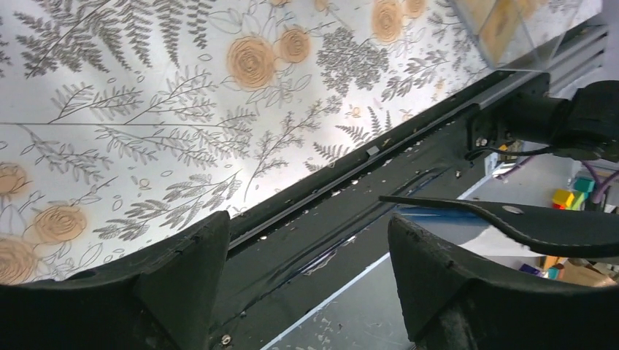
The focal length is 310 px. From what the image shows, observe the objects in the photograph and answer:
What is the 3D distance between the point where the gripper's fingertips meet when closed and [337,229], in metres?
0.201

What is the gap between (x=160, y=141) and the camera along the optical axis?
22.6cm

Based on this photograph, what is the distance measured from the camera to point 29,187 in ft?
0.634

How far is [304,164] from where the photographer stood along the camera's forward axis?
0.299 m

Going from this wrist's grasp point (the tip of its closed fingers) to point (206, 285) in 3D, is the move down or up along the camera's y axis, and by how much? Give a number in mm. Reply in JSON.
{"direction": "down", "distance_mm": 21}

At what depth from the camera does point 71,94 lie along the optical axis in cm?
19.1

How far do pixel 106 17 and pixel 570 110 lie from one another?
480 millimetres

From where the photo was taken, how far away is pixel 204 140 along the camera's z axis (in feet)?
0.795

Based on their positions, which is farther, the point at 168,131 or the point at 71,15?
the point at 168,131

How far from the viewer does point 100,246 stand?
0.224m

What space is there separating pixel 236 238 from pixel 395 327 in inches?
12.48

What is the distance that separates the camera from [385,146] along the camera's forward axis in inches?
13.92

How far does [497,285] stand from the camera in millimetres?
64

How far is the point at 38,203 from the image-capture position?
7.79 inches

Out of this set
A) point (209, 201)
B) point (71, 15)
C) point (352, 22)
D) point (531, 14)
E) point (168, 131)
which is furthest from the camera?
point (531, 14)

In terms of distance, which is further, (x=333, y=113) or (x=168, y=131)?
(x=333, y=113)

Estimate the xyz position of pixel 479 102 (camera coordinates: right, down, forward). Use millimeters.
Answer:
(230, -104, 426)

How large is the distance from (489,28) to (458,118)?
4.34 inches

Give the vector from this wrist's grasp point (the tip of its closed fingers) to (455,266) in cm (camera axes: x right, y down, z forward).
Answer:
(4.0, 0.5, -6.7)

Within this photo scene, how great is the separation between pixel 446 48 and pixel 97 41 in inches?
13.30

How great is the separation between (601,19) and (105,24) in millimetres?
765

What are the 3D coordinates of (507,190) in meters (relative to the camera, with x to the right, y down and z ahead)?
(0.335, 0.021, 0.531)

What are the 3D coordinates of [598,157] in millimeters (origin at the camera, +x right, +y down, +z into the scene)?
(335, -24, 362)

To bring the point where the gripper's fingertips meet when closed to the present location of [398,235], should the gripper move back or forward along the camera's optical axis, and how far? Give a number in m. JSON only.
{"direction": "back", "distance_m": 0.018}

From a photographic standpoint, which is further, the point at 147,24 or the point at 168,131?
the point at 168,131

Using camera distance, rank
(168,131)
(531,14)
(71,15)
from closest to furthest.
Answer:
(71,15) → (168,131) → (531,14)

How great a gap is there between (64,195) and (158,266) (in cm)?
17.3
